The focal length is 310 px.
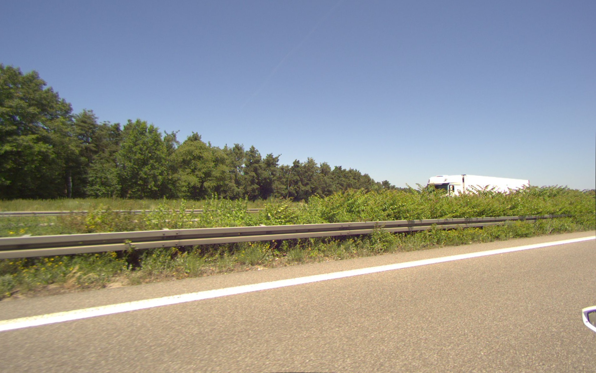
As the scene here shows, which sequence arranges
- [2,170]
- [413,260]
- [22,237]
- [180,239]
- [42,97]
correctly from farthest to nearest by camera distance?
[42,97]
[2,170]
[413,260]
[180,239]
[22,237]

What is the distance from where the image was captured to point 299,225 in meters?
6.84

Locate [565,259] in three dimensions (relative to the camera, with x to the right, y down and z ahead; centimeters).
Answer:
(615, 156, 708)

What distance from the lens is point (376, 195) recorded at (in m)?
9.26

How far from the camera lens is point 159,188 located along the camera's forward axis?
62250 millimetres

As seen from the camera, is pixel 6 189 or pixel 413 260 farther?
pixel 6 189

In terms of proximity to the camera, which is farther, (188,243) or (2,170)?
(2,170)

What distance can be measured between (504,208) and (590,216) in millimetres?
7008

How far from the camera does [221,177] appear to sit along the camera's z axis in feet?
205

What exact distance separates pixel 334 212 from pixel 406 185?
5040 mm

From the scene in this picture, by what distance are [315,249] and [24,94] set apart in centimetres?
5120

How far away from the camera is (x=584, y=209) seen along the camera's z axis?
15289mm

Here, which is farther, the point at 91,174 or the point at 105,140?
the point at 105,140

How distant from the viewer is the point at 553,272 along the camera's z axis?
5.89 m

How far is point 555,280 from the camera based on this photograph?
208 inches

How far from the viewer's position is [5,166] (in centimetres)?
3931

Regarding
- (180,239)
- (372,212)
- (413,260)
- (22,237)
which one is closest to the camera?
(22,237)

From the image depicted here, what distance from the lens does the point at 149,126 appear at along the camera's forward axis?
5862 cm

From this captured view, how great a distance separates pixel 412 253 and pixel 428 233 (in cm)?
199

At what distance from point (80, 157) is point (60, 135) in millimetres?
8691

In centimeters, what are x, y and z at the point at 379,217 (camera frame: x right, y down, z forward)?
(213, 74, 827)

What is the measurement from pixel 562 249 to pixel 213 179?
5838cm

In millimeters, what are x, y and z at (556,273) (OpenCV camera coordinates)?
(4798, 1514, 5719)
